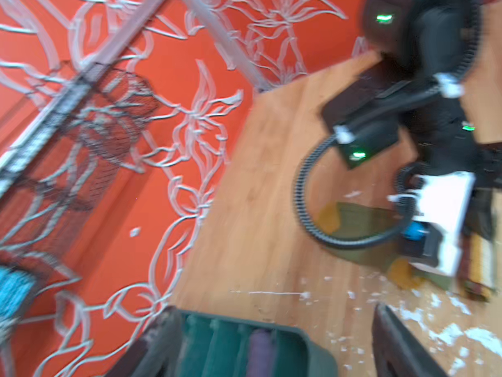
Vertically, in the tool's frame, how far is it from the tool tip's line to the purple strip seen at (x=259, y=363)? Report lengths in centimetres.
Jog 28.3cm down.
Advance the TCP 10cm along its approach direction: would it remain short of the purple strip seen at (x=259, y=363)? (yes/no)
yes
My fingers vs the purple strip seen at (x=259, y=363): how far apart, left to right? Report lengths in centimetres.
1.6cm to the left, roughly.
